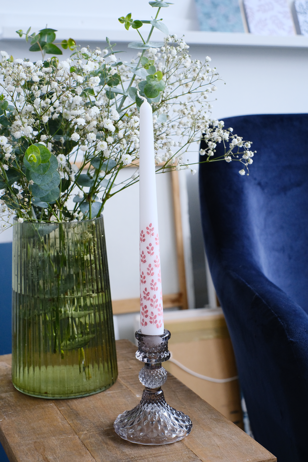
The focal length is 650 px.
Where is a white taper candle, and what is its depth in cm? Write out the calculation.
Position in the image: (148, 229)
Opposite edges: (144, 98), (152, 333)
Size in the image = √((152 − 144)² + (333 − 98)²) = 235 px
Actual size ≈ 24.5 cm
Depth = focal length × actual size ÷ size in the image = 650 × 24.5 ÷ 235 = 67.8 cm
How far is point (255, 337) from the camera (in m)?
0.875
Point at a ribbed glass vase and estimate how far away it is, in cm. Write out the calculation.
Position in the image: (62, 309)
Opposite edges: (59, 223), (65, 396)
Size in the image = √((65 − 59)² + (396 − 223)²) = 173 px
Actual size ≈ 21.0 cm
Depth = focal length × actual size ÷ size in the image = 650 × 21.0 ÷ 173 = 78.9 cm
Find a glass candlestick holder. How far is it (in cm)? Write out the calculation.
Position in the image: (153, 399)
Opposite edges: (153, 335), (153, 443)
Size in the image = 443 − 335 = 108 px
Actual size ≈ 11.8 cm
Depth = focal length × actual size ÷ size in the image = 650 × 11.8 ÷ 108 = 71.0 cm
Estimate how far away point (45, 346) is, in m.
0.777
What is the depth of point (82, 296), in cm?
77.8
